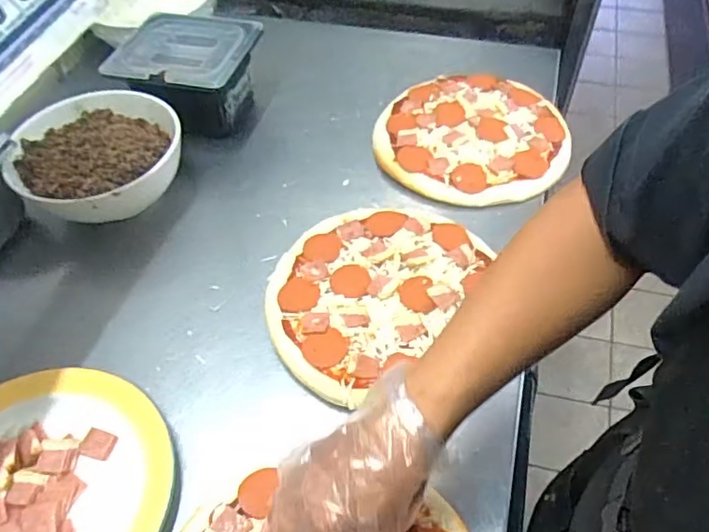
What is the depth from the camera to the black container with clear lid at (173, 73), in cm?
76.5
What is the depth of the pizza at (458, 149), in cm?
72.9
